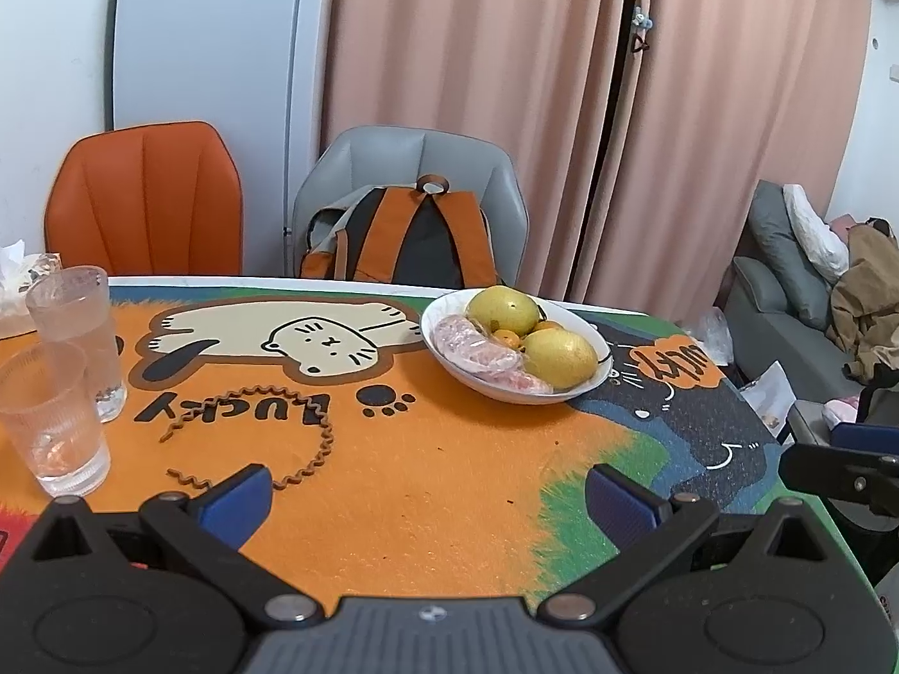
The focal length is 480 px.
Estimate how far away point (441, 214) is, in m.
0.890
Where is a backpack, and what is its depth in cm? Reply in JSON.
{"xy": [398, 235], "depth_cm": 85.5}
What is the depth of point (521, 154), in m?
1.571
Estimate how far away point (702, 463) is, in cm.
41.6
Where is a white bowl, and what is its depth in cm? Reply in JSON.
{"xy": [487, 388], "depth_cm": 42.4}
